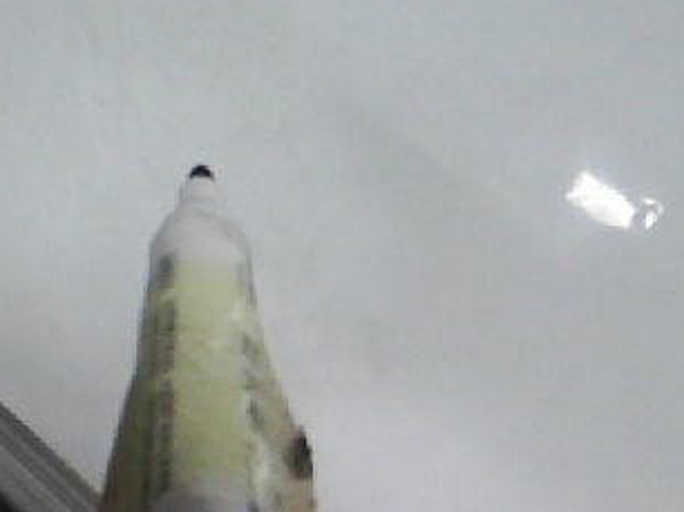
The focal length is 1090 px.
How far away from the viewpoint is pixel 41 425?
0.285 metres

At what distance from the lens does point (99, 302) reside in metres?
0.275

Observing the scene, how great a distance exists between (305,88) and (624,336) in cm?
8.8

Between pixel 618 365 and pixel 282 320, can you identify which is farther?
pixel 282 320

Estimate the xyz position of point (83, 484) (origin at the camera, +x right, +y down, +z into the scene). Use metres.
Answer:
(-0.068, 0.061, 0.283)

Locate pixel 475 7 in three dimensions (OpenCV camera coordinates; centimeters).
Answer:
(2.7, -5.1, 23.7)

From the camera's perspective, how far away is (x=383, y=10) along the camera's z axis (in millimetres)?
244

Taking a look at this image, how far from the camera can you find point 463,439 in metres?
0.250

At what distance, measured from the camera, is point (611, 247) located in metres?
0.234

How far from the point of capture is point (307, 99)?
252 millimetres

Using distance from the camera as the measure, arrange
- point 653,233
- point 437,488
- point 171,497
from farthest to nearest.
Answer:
1. point 437,488
2. point 653,233
3. point 171,497

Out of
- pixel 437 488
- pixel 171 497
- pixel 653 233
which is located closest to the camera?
pixel 171 497

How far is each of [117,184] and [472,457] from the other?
0.108 metres

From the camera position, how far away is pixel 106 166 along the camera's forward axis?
270 millimetres

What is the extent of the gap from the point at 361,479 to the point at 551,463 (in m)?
0.044

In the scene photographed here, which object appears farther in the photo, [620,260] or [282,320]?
[282,320]

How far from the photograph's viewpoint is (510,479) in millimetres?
247

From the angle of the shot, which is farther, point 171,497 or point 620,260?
point 620,260

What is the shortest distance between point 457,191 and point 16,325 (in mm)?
122

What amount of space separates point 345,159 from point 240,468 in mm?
143

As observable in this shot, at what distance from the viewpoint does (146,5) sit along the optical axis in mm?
262

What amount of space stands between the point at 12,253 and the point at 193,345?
6.52 inches

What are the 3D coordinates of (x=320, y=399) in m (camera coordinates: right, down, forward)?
(-0.005, 0.034, 0.260)
